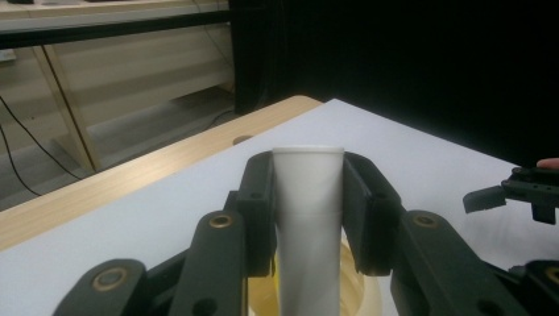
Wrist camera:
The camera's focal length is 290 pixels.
Find the distance between the spot at pixel [140, 238] and the camera.
a. 143 cm
b. 31 cm
c. 67 cm
d. 15 cm
b
Depth comparison between the spot at pixel [255, 62] and the spot at pixel [92, 129]: which is farther?
a. the spot at pixel [92, 129]
b. the spot at pixel [255, 62]
a
Estimate the distance that separates the spot at pixel [92, 129] and the spot at pixel [152, 158].
a. 158 cm
b. 243 cm
a
What's the range from the camera to the spot at pixel [139, 134]?
a. 118 cm
b. 173 cm
b
How far is the spot at pixel [140, 238] located from the spot at pixel [139, 134]?
a. 73 cm
b. 347 cm
c. 34 cm
d. 160 cm
d
what is distance of the spot at pixel [75, 105] to the camera
a. 125 cm
b. 282 cm
c. 84 cm
d. 188 cm
a
What distance is the spot at pixel [152, 158] from the camera at?
a. 185 cm
b. 47 cm
c. 93 cm
d. 368 cm
b
